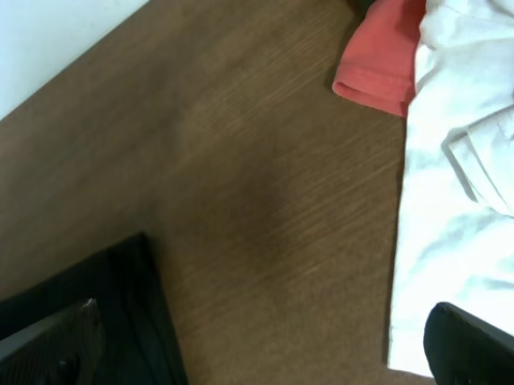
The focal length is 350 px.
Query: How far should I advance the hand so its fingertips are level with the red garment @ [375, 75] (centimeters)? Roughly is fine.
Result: 14 centimeters
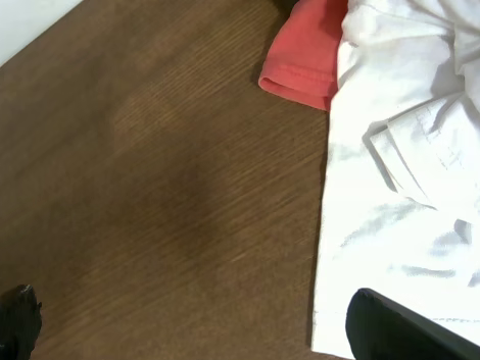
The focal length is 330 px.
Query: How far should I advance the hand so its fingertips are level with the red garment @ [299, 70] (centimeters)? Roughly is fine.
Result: 14 centimeters
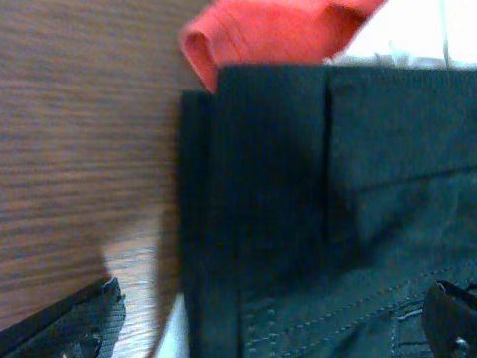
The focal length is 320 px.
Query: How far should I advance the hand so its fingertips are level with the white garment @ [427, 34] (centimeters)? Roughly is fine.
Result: 8 centimeters
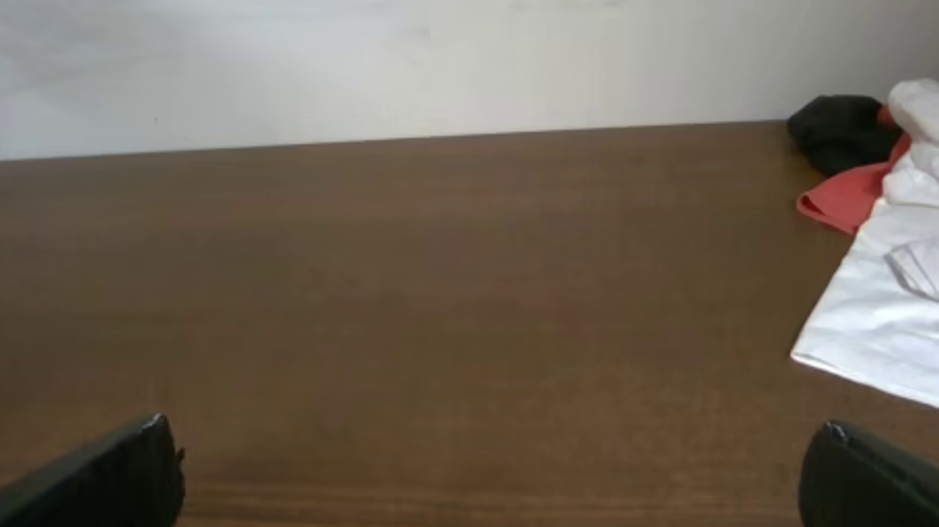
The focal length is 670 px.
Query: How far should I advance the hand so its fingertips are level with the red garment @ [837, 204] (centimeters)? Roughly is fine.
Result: 35 centimeters
